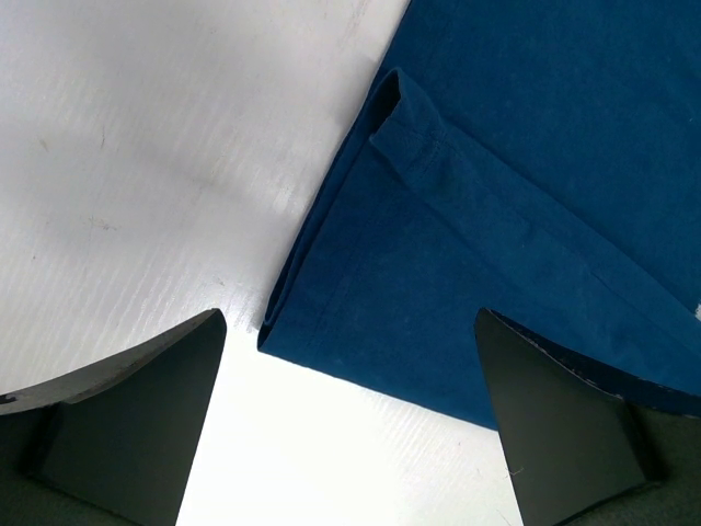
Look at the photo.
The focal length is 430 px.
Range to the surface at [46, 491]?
0.065 metres
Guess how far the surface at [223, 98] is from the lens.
0.169 metres
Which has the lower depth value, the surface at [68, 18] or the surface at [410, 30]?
the surface at [68, 18]
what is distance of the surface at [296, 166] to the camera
0.184 metres
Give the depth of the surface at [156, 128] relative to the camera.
0.166 metres
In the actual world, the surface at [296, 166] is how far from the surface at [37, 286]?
0.115 metres
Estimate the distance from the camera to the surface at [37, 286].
0.170 metres
